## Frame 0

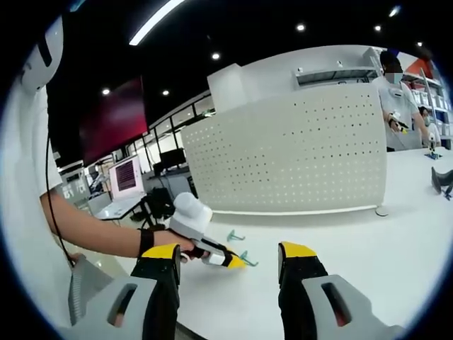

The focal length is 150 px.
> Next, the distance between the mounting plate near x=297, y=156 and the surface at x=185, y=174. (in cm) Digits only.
204.9
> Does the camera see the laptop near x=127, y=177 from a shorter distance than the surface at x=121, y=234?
no
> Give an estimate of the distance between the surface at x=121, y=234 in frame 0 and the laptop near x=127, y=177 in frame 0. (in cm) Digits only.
72.0
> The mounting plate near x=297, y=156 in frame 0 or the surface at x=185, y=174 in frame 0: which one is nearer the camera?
mounting plate near x=297, y=156 in frame 0
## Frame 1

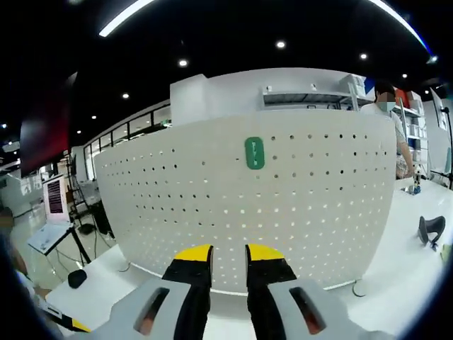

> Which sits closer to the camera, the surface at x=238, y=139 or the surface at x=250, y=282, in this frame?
surface at x=250, y=282
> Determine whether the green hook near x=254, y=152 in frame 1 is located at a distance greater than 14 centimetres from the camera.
yes
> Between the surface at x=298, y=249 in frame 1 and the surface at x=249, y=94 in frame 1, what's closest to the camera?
surface at x=298, y=249 in frame 1
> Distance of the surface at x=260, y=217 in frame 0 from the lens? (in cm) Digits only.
49.5
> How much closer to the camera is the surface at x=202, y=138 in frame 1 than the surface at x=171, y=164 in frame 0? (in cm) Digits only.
266.9
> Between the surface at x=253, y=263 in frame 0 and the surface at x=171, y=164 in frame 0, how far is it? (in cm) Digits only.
289.3
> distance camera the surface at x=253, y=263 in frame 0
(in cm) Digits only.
30.1
